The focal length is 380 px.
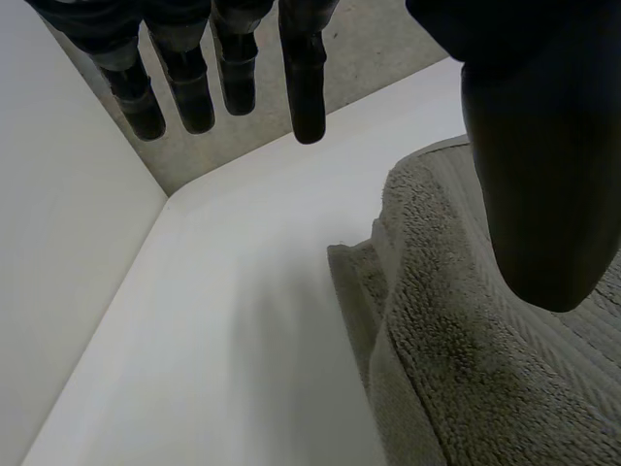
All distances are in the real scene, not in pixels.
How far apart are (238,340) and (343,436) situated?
10.6 centimetres

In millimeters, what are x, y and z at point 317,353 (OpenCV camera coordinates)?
(3, 65, 211)

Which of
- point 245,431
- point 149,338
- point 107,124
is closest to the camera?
point 245,431

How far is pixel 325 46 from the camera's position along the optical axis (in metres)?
0.564

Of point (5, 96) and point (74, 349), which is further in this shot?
point (5, 96)

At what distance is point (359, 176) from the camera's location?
1.245 feet

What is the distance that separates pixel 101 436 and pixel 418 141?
1.184 feet

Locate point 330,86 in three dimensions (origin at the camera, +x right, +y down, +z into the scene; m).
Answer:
(0.030, -0.234, 0.594)

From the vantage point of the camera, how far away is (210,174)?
0.625 m

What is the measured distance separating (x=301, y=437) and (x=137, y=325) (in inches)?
8.23

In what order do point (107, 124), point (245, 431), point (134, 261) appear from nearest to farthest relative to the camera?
point (245, 431) → point (134, 261) → point (107, 124)

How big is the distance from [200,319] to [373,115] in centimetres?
36.2

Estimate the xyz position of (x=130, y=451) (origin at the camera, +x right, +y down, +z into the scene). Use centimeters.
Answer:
(-10.0, 12.0, 20.9)

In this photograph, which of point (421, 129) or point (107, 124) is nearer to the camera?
point (421, 129)

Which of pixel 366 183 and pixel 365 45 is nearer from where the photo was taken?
pixel 366 183

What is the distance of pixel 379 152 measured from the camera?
1.328 ft

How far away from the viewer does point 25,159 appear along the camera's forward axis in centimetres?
37.1

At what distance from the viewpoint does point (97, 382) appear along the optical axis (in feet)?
0.913

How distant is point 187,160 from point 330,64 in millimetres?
275

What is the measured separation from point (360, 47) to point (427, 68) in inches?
4.28

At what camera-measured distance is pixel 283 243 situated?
0.330m

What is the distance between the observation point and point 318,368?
202mm

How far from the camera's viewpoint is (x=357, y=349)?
0.197 meters
